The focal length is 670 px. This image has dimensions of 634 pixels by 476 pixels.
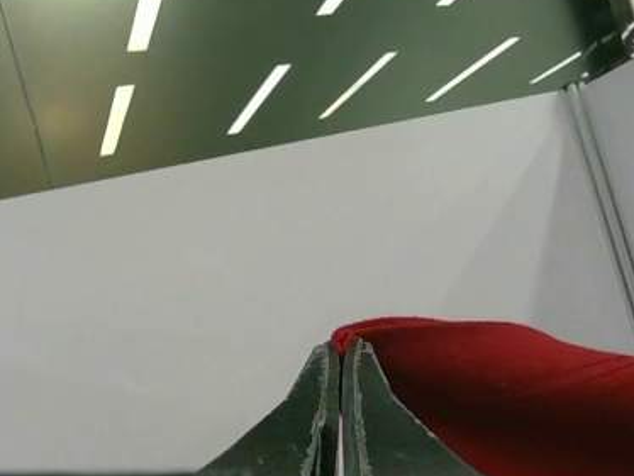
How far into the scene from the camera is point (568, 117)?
3.685 feet

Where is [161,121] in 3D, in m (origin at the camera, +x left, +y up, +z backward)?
(0.262, 0.197, -1.152)

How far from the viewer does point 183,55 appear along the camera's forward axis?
1.185 m

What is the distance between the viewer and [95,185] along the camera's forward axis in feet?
2.721

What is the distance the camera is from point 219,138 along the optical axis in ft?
3.894

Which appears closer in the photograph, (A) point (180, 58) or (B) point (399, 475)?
(B) point (399, 475)

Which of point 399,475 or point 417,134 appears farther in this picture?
point 417,134

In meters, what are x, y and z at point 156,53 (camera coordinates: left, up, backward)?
(0.273, 0.314, -1.166)

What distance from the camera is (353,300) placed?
0.919 meters

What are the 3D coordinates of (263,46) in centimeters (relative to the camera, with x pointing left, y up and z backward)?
(9.7, 35.1, -124.9)

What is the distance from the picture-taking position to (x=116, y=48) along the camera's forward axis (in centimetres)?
114.0

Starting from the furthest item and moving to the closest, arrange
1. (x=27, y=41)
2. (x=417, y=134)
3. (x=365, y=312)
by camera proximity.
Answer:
(x=27, y=41)
(x=417, y=134)
(x=365, y=312)

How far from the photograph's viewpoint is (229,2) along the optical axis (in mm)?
1231

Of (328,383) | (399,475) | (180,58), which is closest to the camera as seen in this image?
(399,475)

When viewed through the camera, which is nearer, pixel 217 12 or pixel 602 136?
pixel 602 136

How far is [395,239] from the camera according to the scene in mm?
960

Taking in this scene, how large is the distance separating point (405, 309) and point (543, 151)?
1.238 ft

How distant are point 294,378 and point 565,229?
1.722 ft

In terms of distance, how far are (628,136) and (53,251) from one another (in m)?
0.880

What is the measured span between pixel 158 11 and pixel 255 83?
20.2cm

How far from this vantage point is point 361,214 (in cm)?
95.0

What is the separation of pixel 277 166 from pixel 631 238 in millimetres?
621

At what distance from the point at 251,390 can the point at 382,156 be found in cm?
38.6
